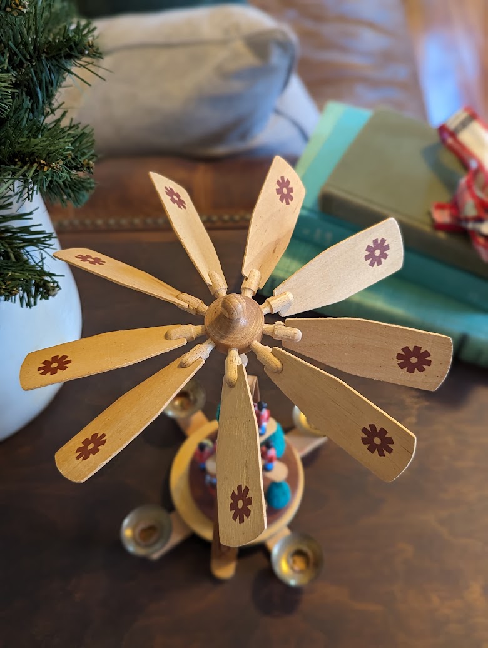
Q1. Not the length, the width: how wide is the wooden dowel peg at pixel [185, 331]?
A1. I'd put it at 0.8 centimeters.

Q2. open gripper how much for the turned wooden hub?
A2. Close to 3.0 centimeters.

Q3. Ignore everything else; how wide is the wooden fan blade at pixel [238, 466]?
A3. Somewhere near 2.1 centimeters.

Q4. How far away from the viewer does the wooden fan blade at pixel [238, 466] sit?
A4. Somewhere near 40.7 centimeters.

Q5. I'd like the distance from the camera to the wooden dowel peg at pixel [185, 331].
A5. About 43.1 centimeters.

